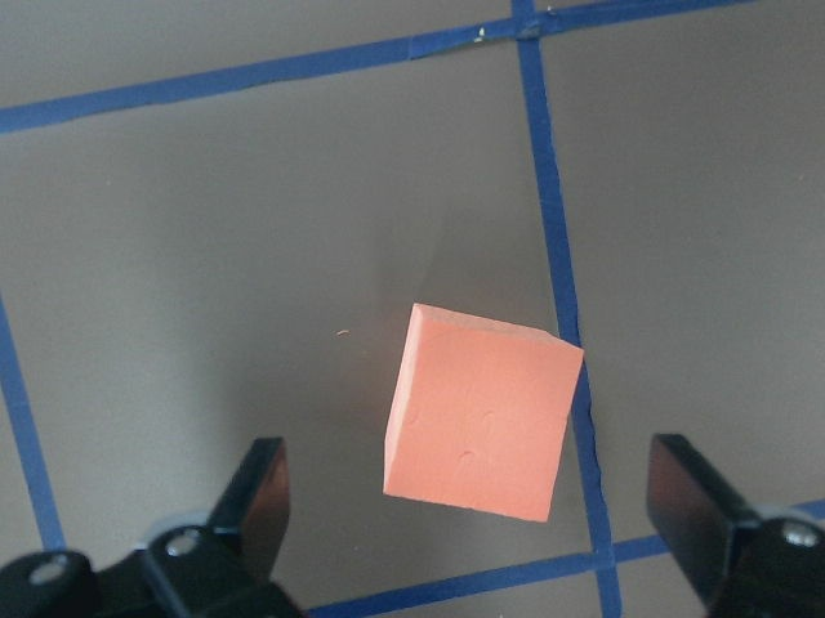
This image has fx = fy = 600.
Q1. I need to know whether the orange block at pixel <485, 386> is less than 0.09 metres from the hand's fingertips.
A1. yes

